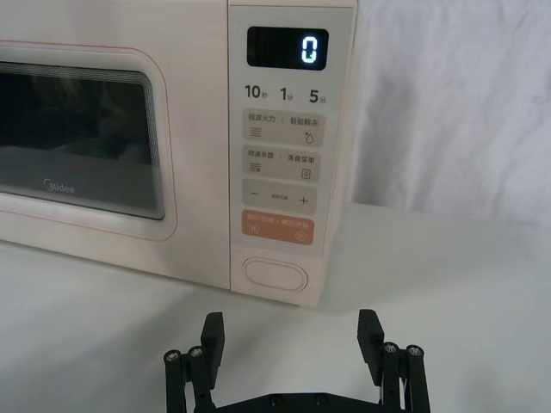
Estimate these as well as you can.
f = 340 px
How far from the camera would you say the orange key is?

27.0 cm

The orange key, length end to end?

5.8 cm

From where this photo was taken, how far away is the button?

29.1 cm

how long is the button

5.7 cm

